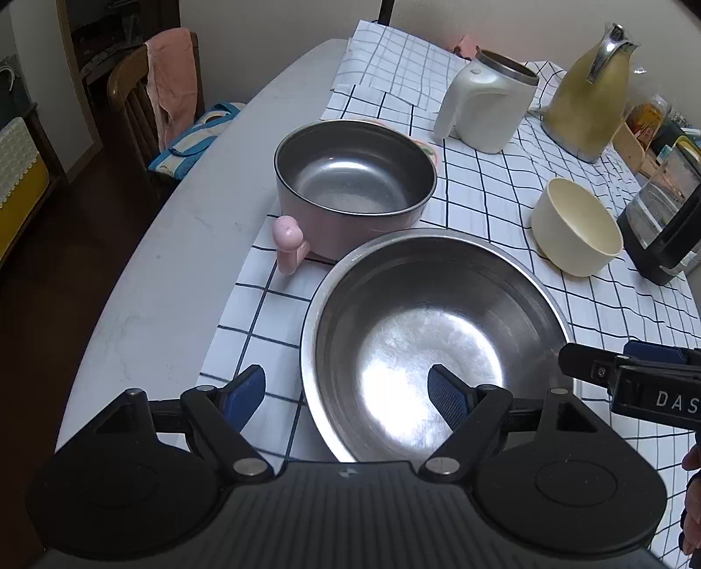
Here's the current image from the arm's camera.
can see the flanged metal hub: No
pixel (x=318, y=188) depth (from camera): 269 mm
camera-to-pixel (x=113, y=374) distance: 191 mm
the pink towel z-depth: 635 mm
